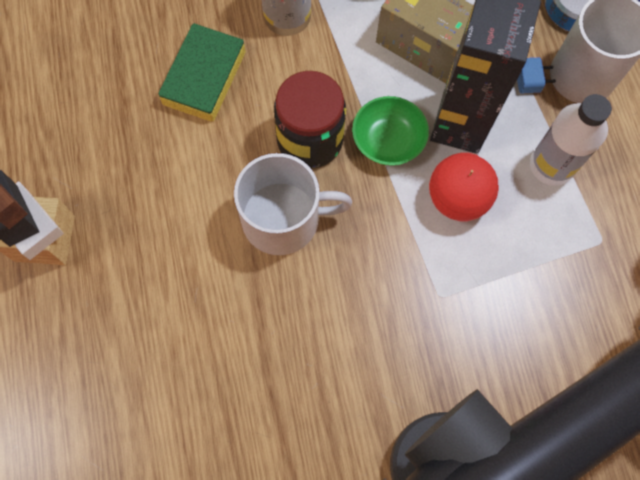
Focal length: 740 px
- Let me know the depth of the box seen at (424, 32). No need to be exact. Answer in a sentence.
- Measured from the camera, the box seen at (424, 32) is 85 cm away.
- Let me know the depth of the bowl seen at (390, 130). No need to be exact. Answer in a sentence.
- Measured from the camera, the bowl seen at (390, 130) is 89 cm away.
- Let me know the depth of the jar seen at (310, 118). No need to be exact. Answer in a sentence.
- Measured from the camera, the jar seen at (310, 118) is 79 cm away.
